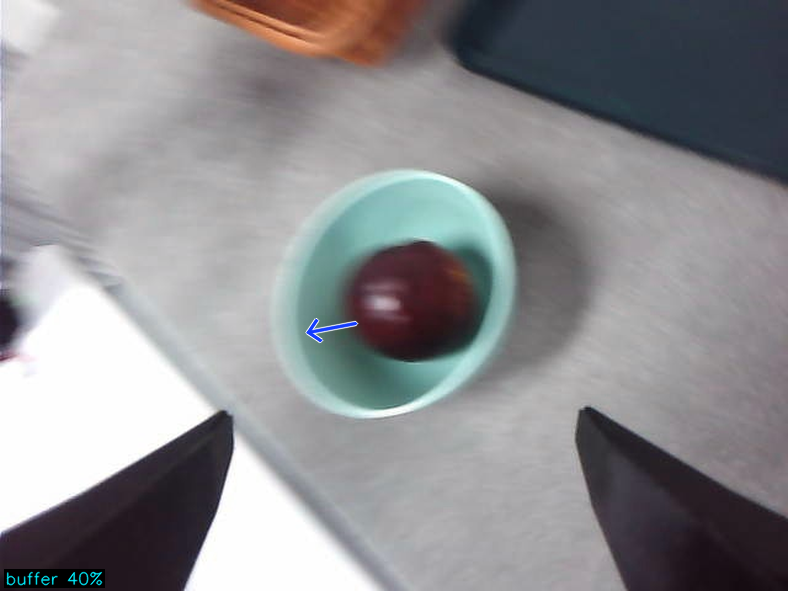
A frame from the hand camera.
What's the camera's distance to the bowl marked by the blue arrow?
approximately 0.281m
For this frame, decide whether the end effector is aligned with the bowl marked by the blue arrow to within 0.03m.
nope
